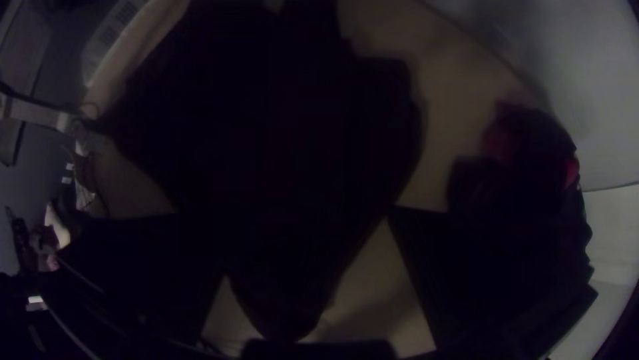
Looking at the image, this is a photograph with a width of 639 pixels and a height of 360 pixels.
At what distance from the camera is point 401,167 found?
0.760 feet

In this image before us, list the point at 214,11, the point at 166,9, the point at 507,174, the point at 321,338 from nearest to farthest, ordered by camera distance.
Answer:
the point at 507,174 → the point at 321,338 → the point at 214,11 → the point at 166,9

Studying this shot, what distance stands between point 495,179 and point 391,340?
0.285m

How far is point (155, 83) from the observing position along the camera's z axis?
359 mm

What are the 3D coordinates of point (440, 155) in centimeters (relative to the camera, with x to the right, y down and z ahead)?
(17.3, 0.3, 29.8)

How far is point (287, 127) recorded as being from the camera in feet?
0.825

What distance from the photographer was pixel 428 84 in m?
0.318

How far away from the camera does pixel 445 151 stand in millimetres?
298

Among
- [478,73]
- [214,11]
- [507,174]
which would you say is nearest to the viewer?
[507,174]

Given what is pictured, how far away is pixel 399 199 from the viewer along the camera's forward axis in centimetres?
29.4

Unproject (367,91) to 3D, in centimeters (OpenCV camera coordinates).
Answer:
(5.4, -7.0, 24.9)

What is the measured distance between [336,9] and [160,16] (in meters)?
0.488

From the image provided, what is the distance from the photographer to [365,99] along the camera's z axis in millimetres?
247

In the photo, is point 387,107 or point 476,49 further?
point 476,49

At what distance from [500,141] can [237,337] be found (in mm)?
523

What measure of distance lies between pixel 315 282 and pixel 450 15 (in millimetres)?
545

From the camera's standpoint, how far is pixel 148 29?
42.7cm

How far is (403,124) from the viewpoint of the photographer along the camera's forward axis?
0.240 m

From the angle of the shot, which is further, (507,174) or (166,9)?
(166,9)

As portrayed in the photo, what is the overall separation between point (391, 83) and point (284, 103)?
167mm

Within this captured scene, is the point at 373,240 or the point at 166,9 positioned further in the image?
the point at 166,9

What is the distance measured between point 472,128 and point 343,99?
0.218 meters

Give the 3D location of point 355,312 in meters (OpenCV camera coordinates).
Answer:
(0.052, 0.231, 0.270)
